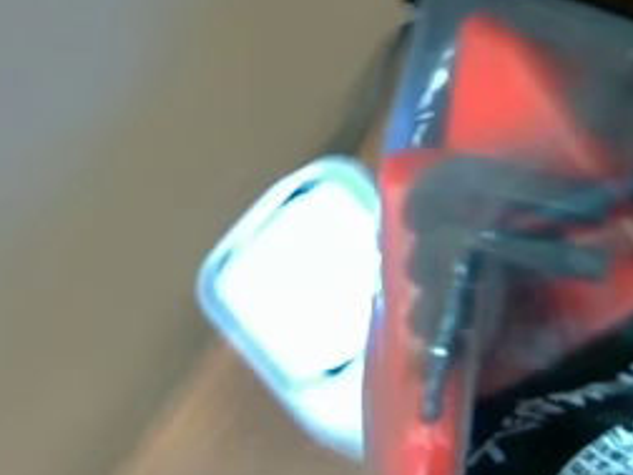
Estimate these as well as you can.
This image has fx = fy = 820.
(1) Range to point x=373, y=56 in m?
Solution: 0.510 m
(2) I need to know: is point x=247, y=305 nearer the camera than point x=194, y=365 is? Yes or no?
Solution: Yes
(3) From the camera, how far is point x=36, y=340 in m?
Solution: 0.470 m
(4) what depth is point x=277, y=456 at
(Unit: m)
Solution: 0.467 m
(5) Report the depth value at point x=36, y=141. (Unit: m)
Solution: 0.413 m
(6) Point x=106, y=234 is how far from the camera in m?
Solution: 0.463 m
